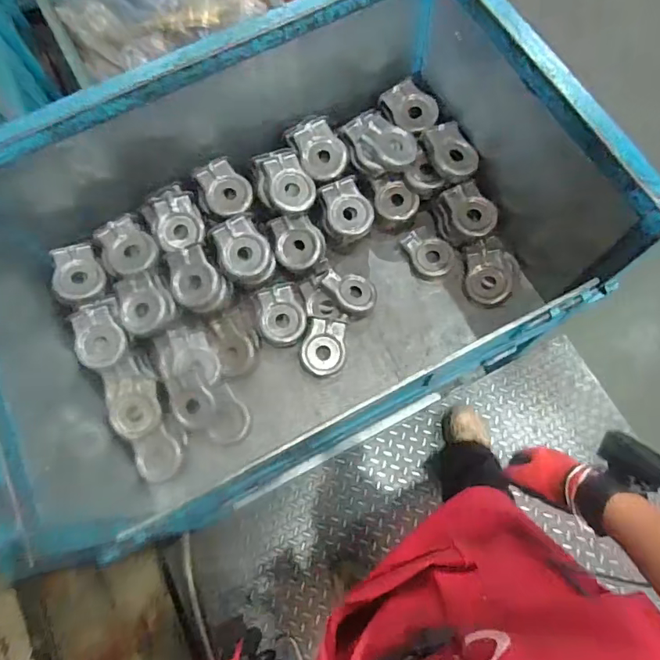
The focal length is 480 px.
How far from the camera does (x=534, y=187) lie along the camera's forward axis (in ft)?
2.966

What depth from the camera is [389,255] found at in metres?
1.081

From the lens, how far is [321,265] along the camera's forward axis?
1.027m

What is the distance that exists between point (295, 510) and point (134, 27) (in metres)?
1.753

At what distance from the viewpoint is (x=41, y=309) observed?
0.873 m

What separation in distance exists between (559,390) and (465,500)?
2.263 feet

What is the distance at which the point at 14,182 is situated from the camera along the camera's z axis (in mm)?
976

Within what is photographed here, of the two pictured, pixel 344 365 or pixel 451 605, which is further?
pixel 344 365

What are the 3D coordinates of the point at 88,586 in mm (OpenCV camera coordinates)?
(-415, 440, 818)

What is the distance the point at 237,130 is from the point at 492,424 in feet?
3.121

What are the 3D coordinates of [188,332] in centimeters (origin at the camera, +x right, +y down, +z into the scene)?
(-28.7, 0.6, 96.7)

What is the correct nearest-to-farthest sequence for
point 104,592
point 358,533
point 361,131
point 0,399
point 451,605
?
point 451,605 → point 0,399 → point 104,592 → point 361,131 → point 358,533

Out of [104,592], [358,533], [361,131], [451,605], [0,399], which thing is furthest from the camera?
[358,533]

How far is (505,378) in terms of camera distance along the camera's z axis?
130.0 cm

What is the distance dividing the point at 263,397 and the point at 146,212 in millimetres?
450

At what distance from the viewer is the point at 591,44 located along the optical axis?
221.2 centimetres

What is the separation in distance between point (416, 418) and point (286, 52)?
0.918 meters

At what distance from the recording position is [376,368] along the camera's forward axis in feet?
3.194

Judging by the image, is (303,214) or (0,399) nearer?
(0,399)

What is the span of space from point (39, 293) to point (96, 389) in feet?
0.677

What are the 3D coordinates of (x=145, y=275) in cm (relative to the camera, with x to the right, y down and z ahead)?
(-36.3, -10.7, 93.8)

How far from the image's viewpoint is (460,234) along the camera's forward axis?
3.434ft
